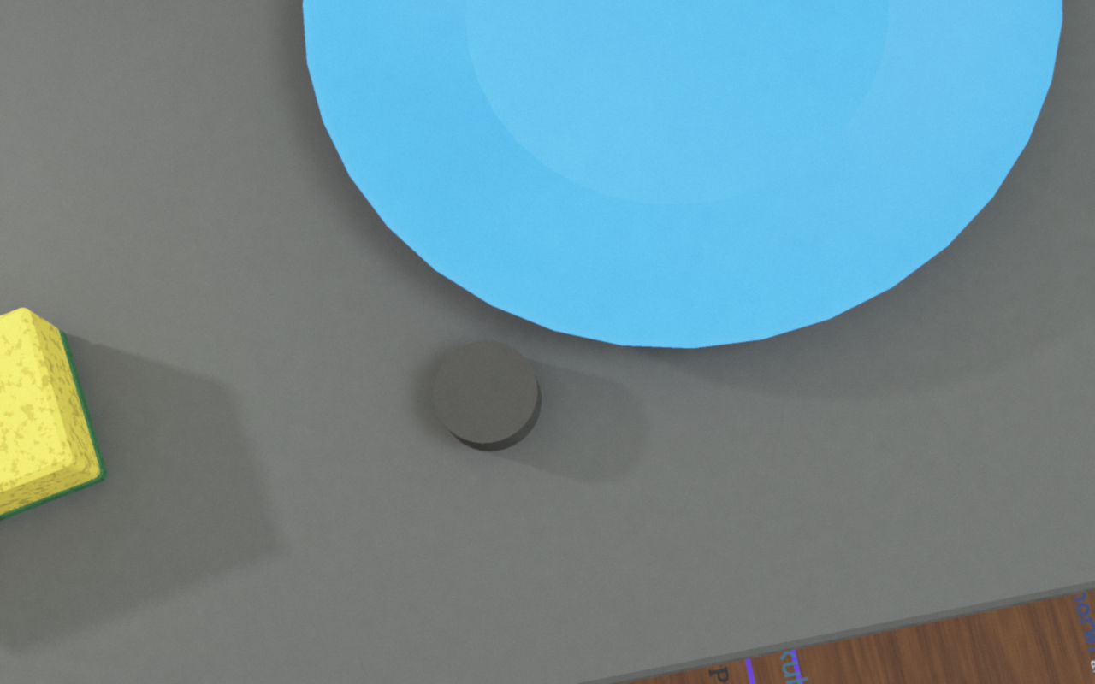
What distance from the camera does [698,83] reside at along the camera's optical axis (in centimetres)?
52.9

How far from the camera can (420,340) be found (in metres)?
0.52

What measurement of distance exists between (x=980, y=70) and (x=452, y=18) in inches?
7.28

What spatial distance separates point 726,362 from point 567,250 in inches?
2.57

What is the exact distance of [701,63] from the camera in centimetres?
53.1

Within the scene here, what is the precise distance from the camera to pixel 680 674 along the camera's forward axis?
113.7 centimetres

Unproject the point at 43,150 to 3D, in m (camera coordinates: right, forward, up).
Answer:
(-0.183, 0.549, 0.069)

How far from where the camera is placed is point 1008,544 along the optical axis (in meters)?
0.49

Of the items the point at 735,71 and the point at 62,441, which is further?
the point at 735,71

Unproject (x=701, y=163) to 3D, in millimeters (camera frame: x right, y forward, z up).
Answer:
(53, 522, 62)

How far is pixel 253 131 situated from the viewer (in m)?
0.54

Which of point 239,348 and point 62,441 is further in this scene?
point 239,348

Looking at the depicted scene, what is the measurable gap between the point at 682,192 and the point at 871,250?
0.223 feet

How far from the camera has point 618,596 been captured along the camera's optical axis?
1.615 ft

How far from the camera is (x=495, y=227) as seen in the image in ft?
1.68

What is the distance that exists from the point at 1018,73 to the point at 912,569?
16.9cm

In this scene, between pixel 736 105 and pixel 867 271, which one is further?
pixel 736 105

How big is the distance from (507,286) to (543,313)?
0.02m

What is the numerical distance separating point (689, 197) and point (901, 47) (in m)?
0.09

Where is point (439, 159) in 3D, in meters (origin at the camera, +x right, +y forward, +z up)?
(-0.037, 0.521, 0.063)

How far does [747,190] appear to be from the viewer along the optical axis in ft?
1.70
